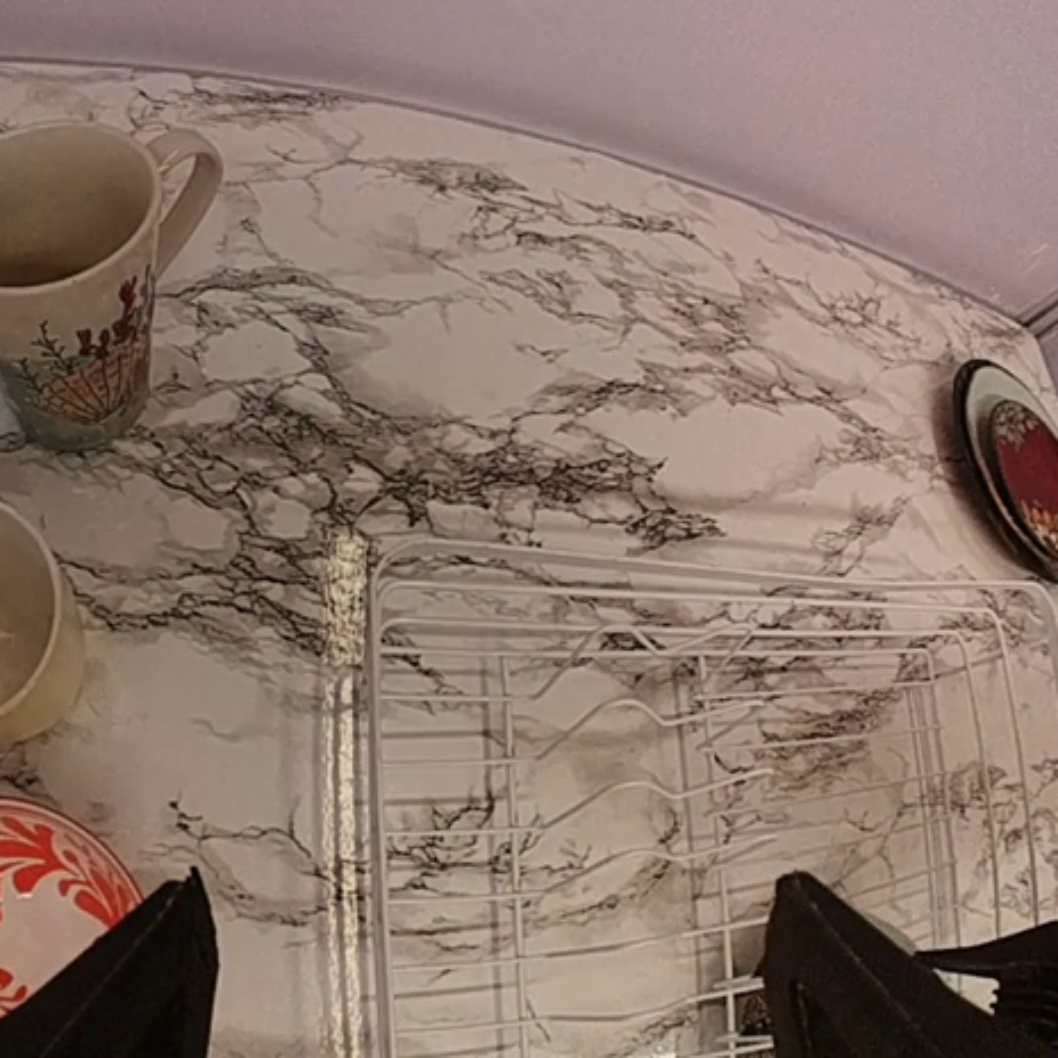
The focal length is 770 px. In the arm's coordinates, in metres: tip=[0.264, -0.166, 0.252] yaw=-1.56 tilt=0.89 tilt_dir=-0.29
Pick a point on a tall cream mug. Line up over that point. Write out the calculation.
Tall cream mug: at (53, 237)
Where the gripper would land: (301, 861)
Gap right in the image ≈ -0.140 m
Gap up in the image ≈ 0.242 m
Image right, in the arm's axes = (cos(yaw), sin(yaw)) = (cos(-1.56), sin(-1.56)) = (0.011, -1.000)
Image up, in the arm's axes = (-sin(yaw), cos(yaw)) = (1.000, 0.011)
Move = gap right × image right + gap up × image up = -0.140 × (0.011, -1.000) + 0.242 × (1.000, 0.011) = (0.240, 0.143) m
New position = tip + move = (0.264, -0.166) + (0.240, 0.143) = (0.504, -0.023) m
Distance to move = √(0.240² + 0.143²) = 0.279 m
Lined up before the move (within 0.02 m)? 0.279 ≥ 0.02, so no
